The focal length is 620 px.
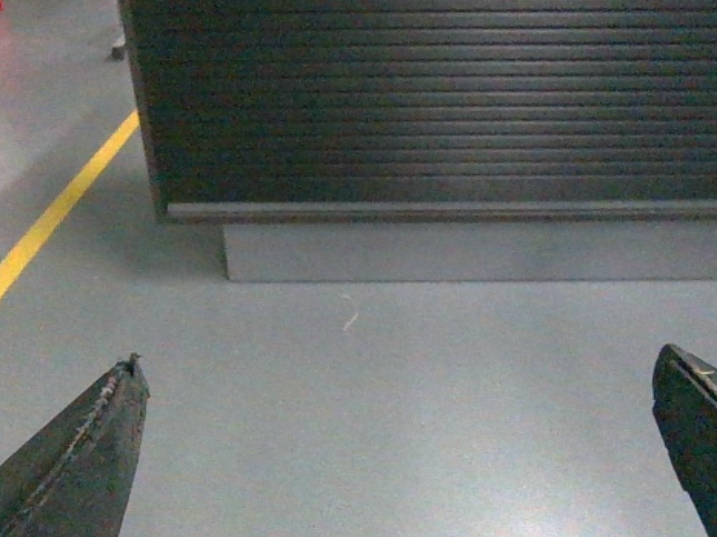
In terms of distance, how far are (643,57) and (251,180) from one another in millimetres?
581

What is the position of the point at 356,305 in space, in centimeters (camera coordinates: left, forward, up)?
(0.5, 102.8, -6.0)

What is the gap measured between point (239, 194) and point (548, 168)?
1.533 feet

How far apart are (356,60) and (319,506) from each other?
0.57 m

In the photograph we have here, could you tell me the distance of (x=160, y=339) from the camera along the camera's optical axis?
0.95 metres

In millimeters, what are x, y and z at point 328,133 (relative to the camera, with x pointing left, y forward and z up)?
(44, 888, 197)

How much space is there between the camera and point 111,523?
89mm

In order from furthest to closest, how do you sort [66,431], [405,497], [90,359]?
1. [90,359]
2. [405,497]
3. [66,431]

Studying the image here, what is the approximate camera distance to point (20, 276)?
110.6 centimetres

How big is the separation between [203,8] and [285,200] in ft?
0.97

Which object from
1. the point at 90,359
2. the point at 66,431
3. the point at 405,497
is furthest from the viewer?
the point at 90,359

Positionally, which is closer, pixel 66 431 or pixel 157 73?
pixel 66 431

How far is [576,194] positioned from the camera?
946 millimetres

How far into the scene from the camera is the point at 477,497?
725 mm

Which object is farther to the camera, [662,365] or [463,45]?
[463,45]

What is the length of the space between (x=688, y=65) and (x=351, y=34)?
0.46m

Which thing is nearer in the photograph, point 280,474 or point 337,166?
point 280,474

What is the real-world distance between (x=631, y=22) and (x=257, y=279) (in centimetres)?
69.5

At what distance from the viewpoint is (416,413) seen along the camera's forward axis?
2.705ft

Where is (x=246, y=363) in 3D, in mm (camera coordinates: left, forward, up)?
(163, 903, -138)

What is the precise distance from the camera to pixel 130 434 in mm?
94

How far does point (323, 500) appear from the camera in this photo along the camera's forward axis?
718 millimetres

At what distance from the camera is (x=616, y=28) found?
82.6 centimetres
